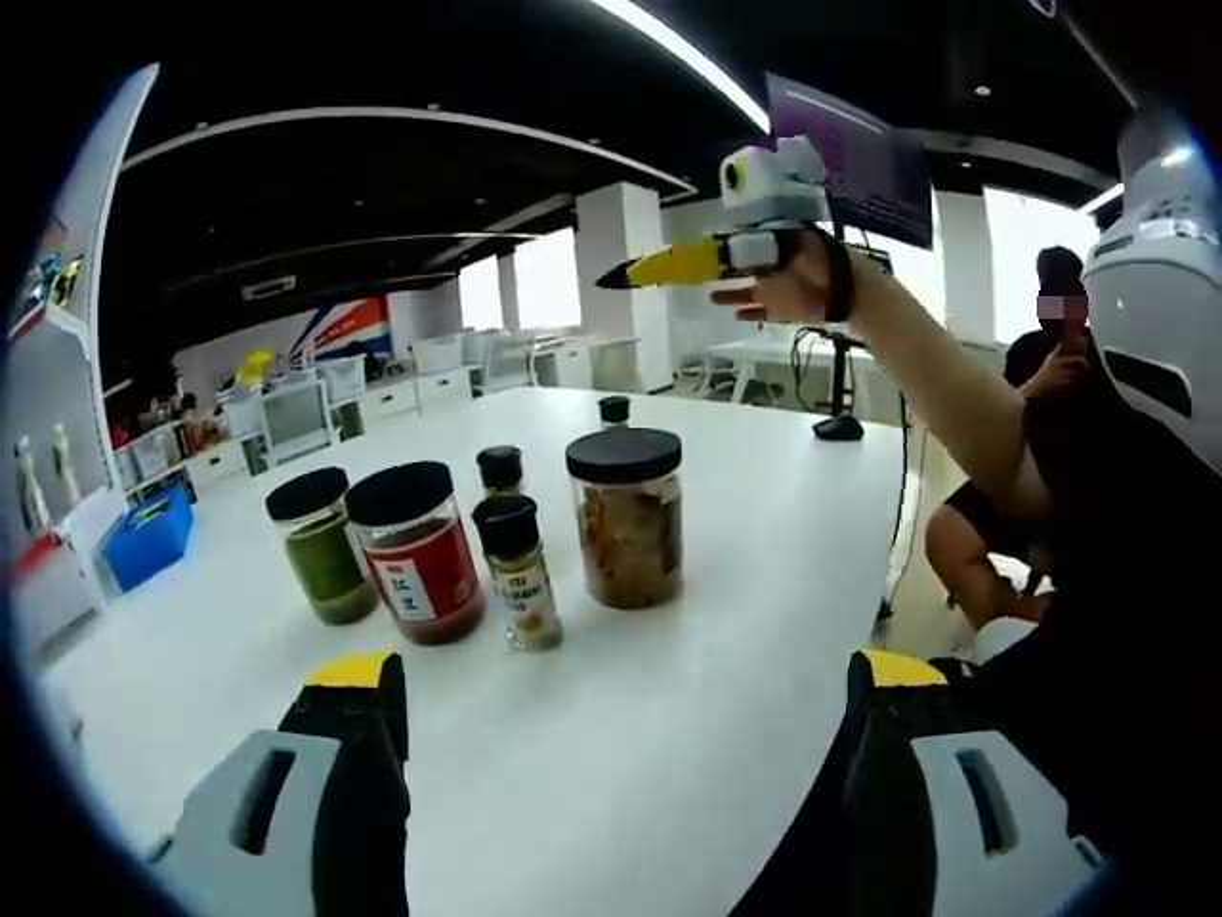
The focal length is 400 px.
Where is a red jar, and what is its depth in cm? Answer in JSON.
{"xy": [419, 554], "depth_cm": 24.0}
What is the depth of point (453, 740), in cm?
18.7
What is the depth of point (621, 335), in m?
4.262
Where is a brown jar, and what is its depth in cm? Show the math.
Location: (627, 520)
Endpoints: (579, 517), (680, 517)
Apparent size = 680 - 579 = 101 px
Physical size ≈ 7.3 cm
Depth = focal length × physical size / apparent size = 400 × 7.3 / 101 = 28.9 cm
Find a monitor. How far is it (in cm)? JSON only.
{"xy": [850, 165], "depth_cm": 65.0}
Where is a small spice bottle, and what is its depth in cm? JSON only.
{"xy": [514, 577], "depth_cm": 24.1}
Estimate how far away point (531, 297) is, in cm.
548.8
